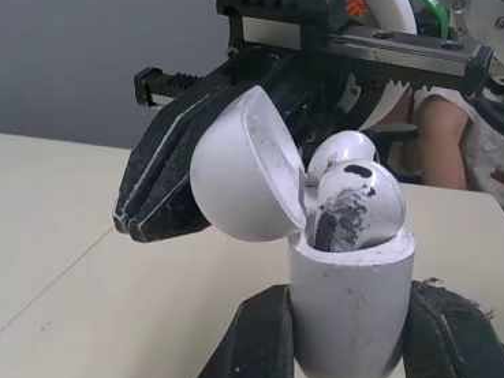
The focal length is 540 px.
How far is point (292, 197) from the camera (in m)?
0.084
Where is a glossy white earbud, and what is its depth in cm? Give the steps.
Pixel: (346, 146)
Edge pixels: (309, 167), (371, 140)
Apparent size = √((371 − 309)² + (167 − 140)²) = 68 px
Real size ≈ 1.2 cm
Depth = focal length × real size ÷ apparent size = 540 × 1.2 ÷ 68 = 9.5 cm
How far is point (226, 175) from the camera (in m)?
0.083
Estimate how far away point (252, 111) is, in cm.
8.8
